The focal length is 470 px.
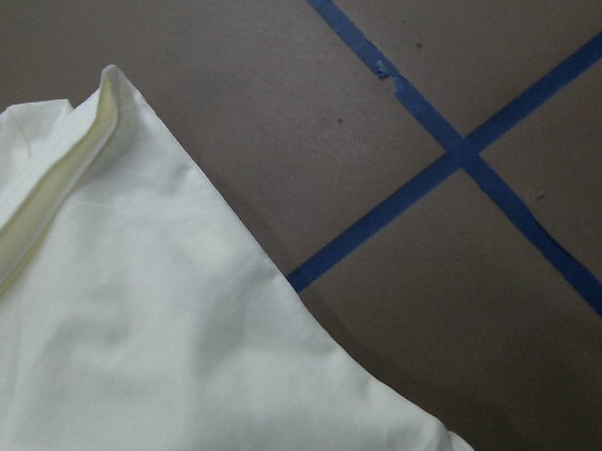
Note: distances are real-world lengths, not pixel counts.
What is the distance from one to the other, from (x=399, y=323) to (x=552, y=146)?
0.354 feet

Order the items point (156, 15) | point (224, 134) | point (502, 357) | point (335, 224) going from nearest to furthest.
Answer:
point (502, 357) → point (335, 224) → point (224, 134) → point (156, 15)

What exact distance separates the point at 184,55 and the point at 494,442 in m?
0.251

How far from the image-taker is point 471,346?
0.211 meters

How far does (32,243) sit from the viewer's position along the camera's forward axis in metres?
0.257

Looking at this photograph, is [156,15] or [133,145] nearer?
[133,145]

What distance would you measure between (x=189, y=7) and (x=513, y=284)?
0.761 ft

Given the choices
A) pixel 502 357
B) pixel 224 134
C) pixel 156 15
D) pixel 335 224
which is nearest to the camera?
pixel 502 357

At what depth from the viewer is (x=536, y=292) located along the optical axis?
0.688 ft

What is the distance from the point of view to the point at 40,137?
28.1 cm

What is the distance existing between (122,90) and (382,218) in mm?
164

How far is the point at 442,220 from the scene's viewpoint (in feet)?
0.734

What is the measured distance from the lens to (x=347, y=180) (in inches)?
9.34

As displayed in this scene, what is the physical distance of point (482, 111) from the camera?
0.229 m

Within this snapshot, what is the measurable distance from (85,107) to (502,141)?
221 mm

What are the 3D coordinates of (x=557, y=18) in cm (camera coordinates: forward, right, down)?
(23.0, 12.5, -10.1)

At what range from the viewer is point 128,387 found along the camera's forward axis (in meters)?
0.223

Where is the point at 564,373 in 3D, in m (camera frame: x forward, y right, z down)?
(0.202, 0.111, 0.062)

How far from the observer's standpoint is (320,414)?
201 millimetres

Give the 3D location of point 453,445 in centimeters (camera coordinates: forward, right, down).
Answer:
(19.3, 6.1, 8.8)

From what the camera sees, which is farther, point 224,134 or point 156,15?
point 156,15

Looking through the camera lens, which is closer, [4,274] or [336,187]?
[336,187]

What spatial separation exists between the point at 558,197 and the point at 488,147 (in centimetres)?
3.8
